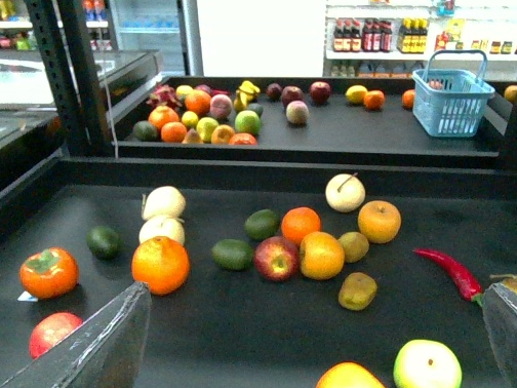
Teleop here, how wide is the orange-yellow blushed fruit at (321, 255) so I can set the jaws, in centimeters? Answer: roughly 8.2 centimeters
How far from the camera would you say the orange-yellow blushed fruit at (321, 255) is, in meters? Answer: Roughly 0.725 meters from the viewpoint.
